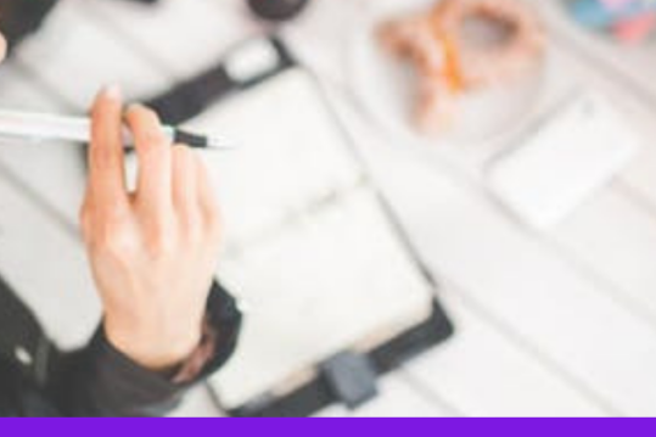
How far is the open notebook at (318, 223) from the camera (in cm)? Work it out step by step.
Edge pixels: (171, 85), (359, 406)
Physical size: about 31.5 cm
Size in the image = sqrt((359 - 171)^2 + (406 - 85)^2) = 372 px
Focal length: about 1120 px
Distance = focal length * physical size / size in the image = 1120 * 31.5 / 372 = 94.8 cm
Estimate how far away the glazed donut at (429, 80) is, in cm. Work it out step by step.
Edge pixels: (398, 16), (447, 130)
Physical size: about 10.6 cm
Size in the image = sqrt((447 - 398)^2 + (130 - 16)^2) = 124 px
Distance = focal length * physical size / size in the image = 1120 * 10.6 / 124 = 95.7 cm
